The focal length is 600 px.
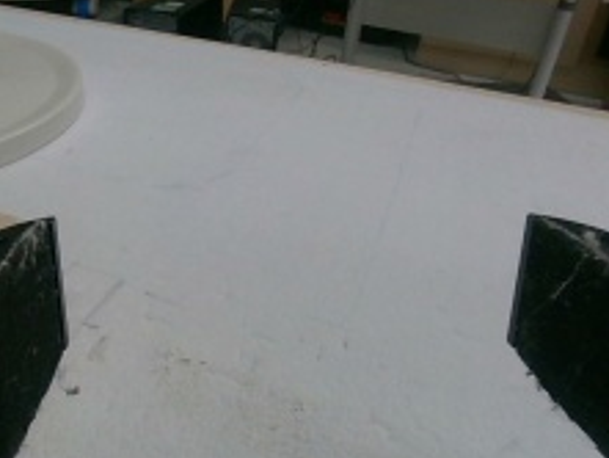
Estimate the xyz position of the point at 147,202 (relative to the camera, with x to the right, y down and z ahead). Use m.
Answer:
(-0.065, -0.011, 0.240)

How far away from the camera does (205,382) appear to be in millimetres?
167

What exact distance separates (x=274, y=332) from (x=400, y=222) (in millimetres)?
88

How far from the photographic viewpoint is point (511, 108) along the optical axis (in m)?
0.377

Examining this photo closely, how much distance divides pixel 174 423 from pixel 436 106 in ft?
0.898

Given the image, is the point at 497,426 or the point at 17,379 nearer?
the point at 17,379

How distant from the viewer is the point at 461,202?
27.2 centimetres

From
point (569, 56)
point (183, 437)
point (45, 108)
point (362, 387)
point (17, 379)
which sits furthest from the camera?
point (569, 56)

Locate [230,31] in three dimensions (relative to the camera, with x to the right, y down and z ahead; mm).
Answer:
(-225, -587, 1769)

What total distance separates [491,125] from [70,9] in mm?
2875

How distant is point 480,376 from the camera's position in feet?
0.605

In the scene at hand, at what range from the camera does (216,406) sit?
0.525 feet

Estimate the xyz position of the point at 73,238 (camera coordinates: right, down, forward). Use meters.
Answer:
(-0.086, 0.004, 0.213)

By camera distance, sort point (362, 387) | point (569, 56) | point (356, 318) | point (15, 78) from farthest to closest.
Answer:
point (569, 56) > point (15, 78) > point (356, 318) > point (362, 387)

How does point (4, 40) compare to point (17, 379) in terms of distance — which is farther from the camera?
point (4, 40)

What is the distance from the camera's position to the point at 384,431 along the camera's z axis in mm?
162

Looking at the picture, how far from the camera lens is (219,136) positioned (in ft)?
0.989

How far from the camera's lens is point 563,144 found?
1.114 feet

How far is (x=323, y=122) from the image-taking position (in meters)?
0.332

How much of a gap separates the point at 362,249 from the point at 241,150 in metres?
0.091

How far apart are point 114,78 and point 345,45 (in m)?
1.775

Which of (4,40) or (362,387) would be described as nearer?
(362,387)

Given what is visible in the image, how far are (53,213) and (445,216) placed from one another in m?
0.161
